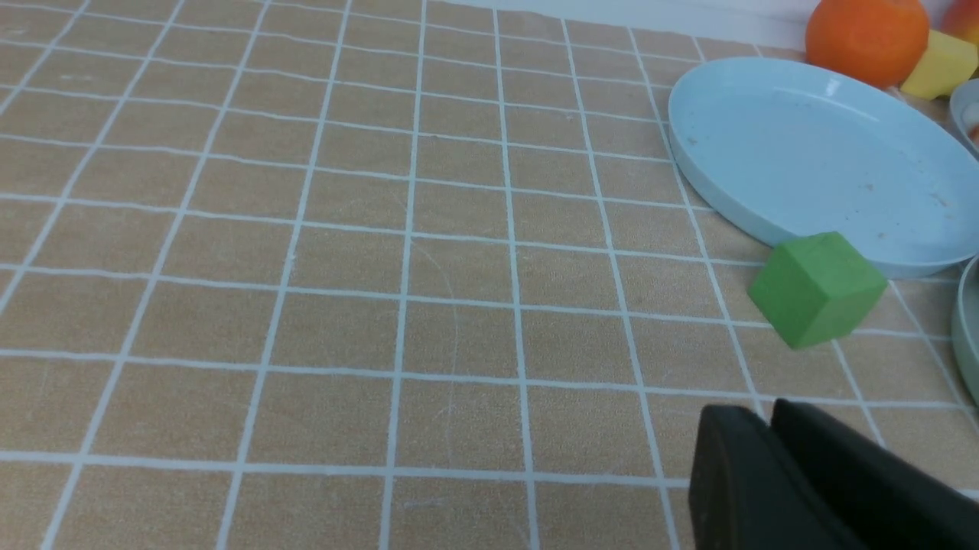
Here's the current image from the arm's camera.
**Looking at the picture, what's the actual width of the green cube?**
5.1 centimeters

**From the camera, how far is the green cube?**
28.4 centimeters

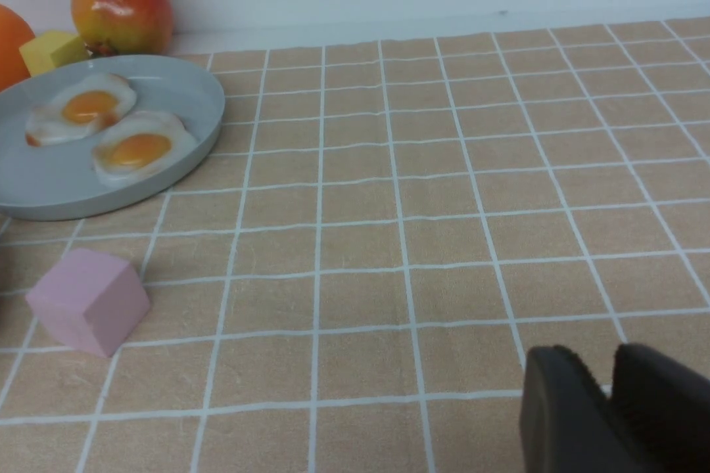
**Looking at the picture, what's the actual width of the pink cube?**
4.7 centimeters

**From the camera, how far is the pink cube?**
26.7 centimeters

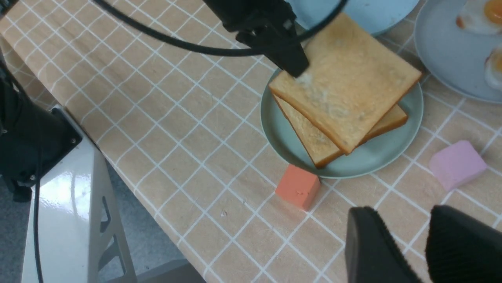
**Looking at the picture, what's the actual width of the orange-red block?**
4.4 centimeters

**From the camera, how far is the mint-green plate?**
40.2 centimeters

